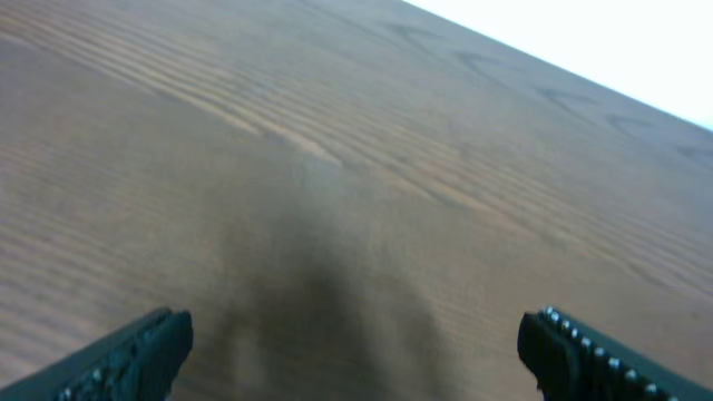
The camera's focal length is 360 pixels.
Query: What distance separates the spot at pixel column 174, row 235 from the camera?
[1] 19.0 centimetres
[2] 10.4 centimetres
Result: 1
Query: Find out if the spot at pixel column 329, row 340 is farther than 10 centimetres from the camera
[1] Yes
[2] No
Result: 1
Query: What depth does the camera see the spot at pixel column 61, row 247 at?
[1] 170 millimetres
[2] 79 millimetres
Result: 1
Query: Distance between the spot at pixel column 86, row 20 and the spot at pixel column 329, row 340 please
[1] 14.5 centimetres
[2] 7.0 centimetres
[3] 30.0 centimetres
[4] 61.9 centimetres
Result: 3
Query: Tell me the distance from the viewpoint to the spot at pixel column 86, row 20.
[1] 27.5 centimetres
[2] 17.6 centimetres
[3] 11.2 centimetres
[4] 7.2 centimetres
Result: 1
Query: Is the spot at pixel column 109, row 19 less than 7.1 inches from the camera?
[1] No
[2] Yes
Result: 1
